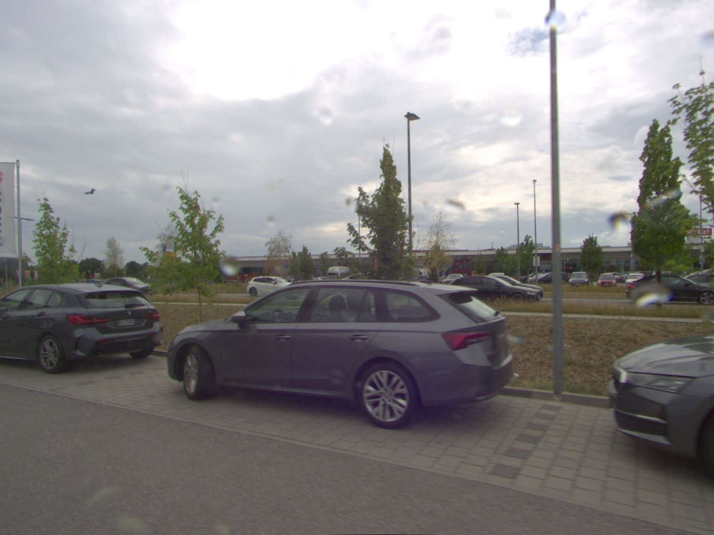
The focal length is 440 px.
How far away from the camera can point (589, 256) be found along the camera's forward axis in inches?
1550

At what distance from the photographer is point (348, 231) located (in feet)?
36.4

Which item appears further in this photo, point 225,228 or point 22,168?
point 22,168

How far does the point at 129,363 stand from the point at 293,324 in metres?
4.96

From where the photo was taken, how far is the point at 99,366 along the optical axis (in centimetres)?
791

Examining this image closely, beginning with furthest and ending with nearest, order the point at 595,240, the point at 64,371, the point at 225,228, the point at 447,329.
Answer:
the point at 595,240
the point at 225,228
the point at 64,371
the point at 447,329

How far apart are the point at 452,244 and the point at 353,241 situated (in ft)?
104

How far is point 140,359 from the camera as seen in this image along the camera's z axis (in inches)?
339

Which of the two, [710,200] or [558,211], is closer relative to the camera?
[558,211]

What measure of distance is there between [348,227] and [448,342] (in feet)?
24.2

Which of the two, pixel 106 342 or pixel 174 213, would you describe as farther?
pixel 174 213

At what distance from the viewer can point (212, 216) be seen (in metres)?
15.2

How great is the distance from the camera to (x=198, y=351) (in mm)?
5560

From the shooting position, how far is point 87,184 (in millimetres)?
11664

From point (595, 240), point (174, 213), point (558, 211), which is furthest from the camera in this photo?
point (595, 240)

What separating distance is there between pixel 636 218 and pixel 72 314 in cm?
1737

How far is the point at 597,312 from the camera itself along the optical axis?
50.5ft

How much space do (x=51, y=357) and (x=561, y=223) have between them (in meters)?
8.14

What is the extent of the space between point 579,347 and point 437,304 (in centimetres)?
901

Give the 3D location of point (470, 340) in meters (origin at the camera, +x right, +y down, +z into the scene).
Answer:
(1.09, 0.67, 4.12)

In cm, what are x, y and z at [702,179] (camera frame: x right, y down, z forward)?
(654, -160, 796)

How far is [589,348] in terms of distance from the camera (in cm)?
1133

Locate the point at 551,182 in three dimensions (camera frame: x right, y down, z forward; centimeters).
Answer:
(257, -108, 565)
